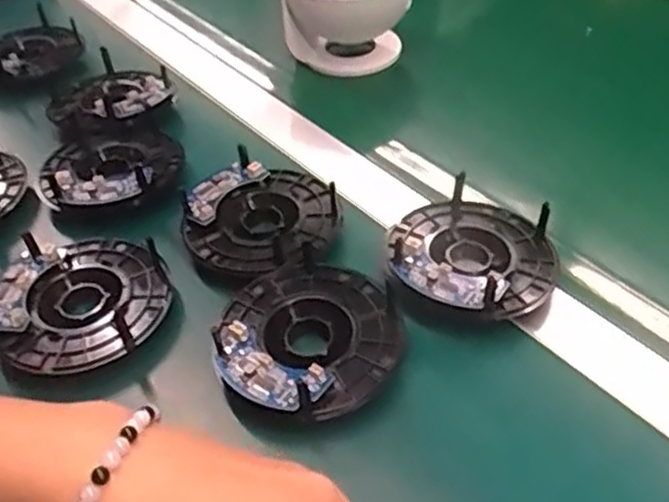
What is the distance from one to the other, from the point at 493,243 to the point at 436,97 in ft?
2.33

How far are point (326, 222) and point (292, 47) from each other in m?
0.23

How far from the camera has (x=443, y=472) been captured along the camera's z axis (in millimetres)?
332

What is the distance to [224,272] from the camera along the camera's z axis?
0.42 metres

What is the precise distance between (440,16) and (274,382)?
77.6 centimetres

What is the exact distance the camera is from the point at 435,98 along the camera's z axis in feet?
3.55

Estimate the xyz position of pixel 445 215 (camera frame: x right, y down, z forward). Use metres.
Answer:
(0.072, -0.023, 0.447)

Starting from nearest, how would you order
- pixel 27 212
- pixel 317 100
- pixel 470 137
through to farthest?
pixel 27 212
pixel 317 100
pixel 470 137

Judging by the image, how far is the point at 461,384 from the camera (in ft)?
1.20

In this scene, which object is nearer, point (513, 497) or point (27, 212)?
point (513, 497)

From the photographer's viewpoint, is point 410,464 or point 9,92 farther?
point 9,92

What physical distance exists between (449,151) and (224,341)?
0.81 meters

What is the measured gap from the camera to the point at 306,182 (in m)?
0.47

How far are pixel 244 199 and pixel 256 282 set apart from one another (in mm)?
80

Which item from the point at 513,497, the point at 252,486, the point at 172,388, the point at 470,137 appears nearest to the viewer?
the point at 252,486

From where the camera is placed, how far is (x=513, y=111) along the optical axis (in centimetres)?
104.1

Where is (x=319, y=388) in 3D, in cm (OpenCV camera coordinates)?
(-0.7, 6.8, 34.0)

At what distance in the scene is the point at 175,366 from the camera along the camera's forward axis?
0.39 metres

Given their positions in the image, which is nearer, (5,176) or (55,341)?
(55,341)

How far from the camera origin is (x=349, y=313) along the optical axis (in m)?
0.38

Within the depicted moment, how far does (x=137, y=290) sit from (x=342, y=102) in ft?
1.20

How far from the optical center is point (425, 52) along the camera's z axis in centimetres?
102.1

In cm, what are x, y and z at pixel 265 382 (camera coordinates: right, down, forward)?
(-3.5, 6.6, 34.4)
